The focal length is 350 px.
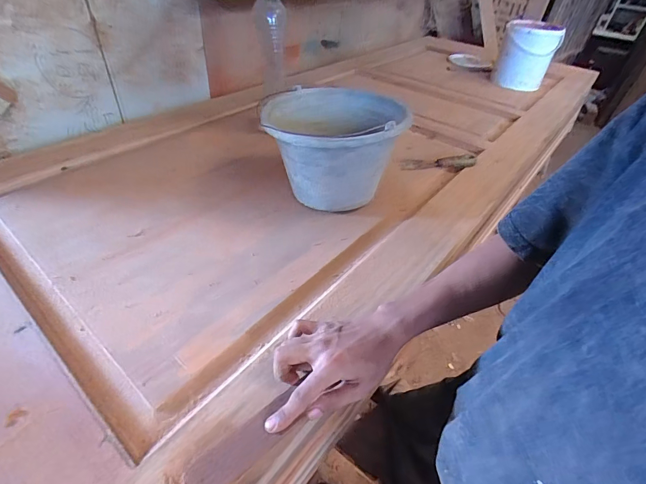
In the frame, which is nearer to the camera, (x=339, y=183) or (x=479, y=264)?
(x=479, y=264)

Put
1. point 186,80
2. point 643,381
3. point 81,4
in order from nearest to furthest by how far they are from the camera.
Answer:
1. point 643,381
2. point 81,4
3. point 186,80

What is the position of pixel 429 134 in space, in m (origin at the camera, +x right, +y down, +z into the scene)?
(0.279, -0.283, 0.911)

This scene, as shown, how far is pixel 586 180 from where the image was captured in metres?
0.32

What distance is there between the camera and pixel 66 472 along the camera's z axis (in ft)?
1.05

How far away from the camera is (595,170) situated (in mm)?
310

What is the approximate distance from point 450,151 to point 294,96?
0.42 metres

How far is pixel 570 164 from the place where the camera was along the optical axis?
32.8 cm

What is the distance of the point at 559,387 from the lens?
0.25 m

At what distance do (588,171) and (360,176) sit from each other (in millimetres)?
326

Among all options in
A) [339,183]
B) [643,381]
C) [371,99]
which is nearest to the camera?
[643,381]

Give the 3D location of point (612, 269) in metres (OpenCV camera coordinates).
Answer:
(0.196, 0.018, 0.235)

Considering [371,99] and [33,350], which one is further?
[371,99]

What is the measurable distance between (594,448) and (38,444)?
464mm

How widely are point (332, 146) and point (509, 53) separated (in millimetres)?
962

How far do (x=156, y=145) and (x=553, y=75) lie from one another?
1405mm

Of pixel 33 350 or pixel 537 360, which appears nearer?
pixel 537 360

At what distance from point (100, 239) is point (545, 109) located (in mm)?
1266

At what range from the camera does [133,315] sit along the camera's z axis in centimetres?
45.6

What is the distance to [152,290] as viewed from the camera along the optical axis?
48.7 cm

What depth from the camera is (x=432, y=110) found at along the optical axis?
1023mm

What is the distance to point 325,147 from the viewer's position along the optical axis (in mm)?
510

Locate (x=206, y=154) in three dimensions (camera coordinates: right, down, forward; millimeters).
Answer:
(-264, -197, 783)
